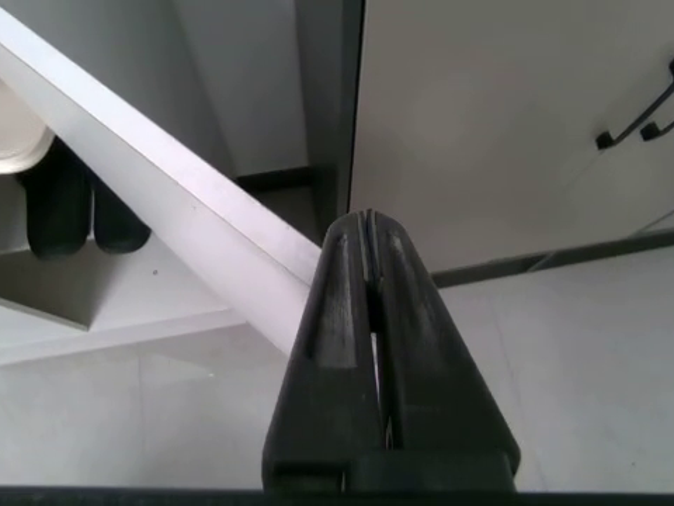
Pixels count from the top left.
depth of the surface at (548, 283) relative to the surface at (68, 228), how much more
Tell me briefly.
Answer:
Just about 38.5 centimetres.
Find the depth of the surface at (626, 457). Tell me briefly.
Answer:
91.6 centimetres, roughly.
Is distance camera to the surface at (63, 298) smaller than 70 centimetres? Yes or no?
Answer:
No.
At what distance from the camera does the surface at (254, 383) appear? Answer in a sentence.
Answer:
The camera is 94.4 centimetres from the surface at (254, 383).
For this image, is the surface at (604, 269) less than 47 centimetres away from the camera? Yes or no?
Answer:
No.
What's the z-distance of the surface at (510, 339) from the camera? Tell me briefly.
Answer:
97.4 centimetres or so.
